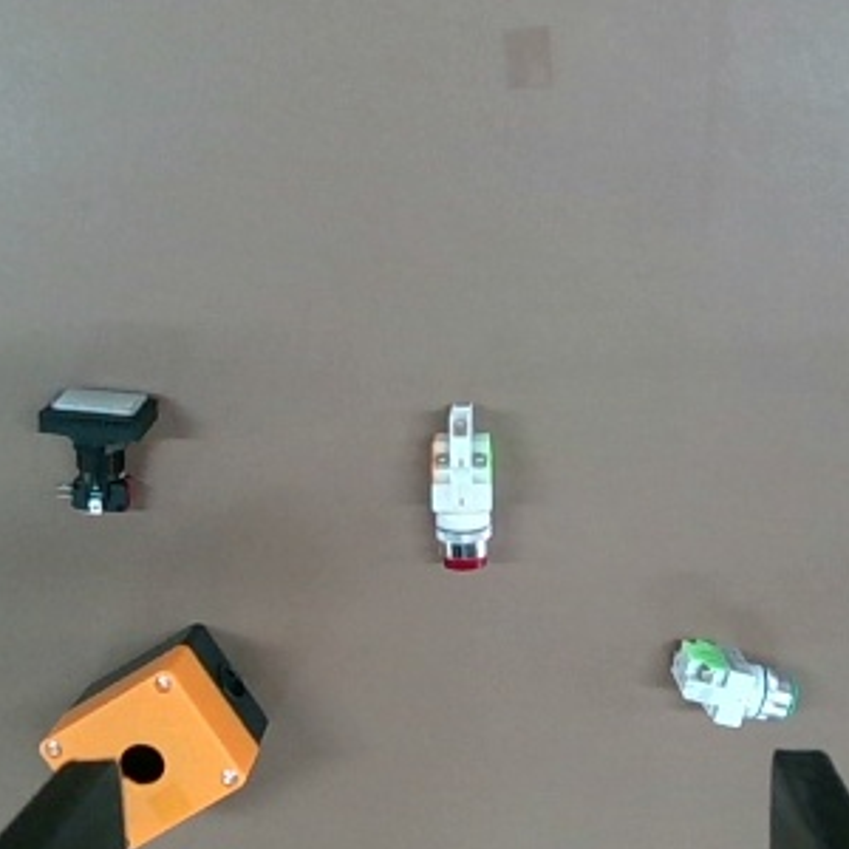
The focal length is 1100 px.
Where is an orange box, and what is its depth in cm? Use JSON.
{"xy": [171, 714], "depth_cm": 53.0}
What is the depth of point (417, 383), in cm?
57.4
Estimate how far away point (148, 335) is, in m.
0.565
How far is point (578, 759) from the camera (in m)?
0.610
